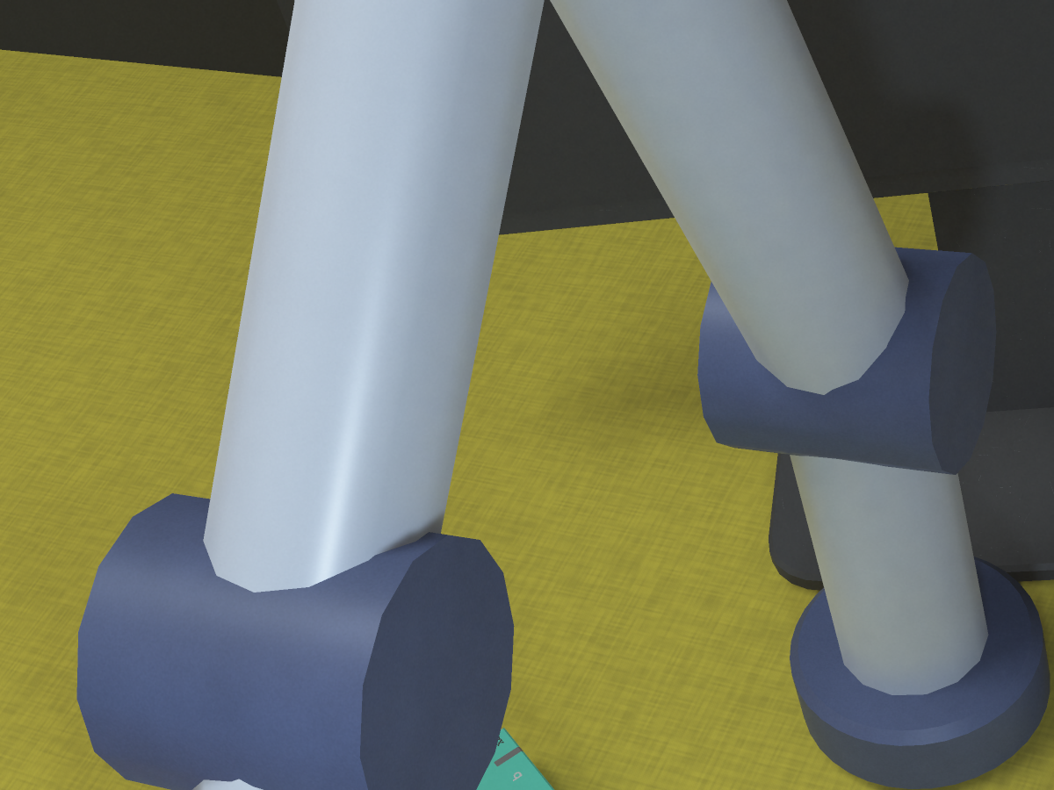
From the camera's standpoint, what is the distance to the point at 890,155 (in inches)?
34.51

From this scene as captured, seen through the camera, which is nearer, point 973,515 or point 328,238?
point 328,238

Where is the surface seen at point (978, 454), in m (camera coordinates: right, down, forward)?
(0.192, 0.025, 0.962)

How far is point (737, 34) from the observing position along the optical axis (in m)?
0.590

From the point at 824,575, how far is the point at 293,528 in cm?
35.0

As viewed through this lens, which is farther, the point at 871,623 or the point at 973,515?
the point at 973,515

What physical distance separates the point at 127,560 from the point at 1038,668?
42.3 cm

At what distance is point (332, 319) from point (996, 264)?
1.553 feet

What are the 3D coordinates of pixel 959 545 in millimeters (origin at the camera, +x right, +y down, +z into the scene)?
(155, 54, 812)

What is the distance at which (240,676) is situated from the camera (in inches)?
20.54

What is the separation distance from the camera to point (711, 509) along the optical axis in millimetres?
994

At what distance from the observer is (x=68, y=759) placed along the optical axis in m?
0.986

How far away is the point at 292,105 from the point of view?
51.1cm

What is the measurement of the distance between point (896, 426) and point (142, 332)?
56.4cm

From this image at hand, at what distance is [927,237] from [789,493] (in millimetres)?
181

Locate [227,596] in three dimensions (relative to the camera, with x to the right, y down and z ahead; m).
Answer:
(-0.070, 0.047, 0.529)

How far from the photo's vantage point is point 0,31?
143.2 cm

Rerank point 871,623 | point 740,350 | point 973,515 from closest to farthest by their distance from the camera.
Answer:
point 740,350
point 871,623
point 973,515

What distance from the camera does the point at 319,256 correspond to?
0.508 meters

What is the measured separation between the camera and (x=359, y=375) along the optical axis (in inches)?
20.17

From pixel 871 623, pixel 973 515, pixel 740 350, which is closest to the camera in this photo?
pixel 740 350

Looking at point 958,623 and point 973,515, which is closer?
point 958,623

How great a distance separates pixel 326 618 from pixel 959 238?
0.468m
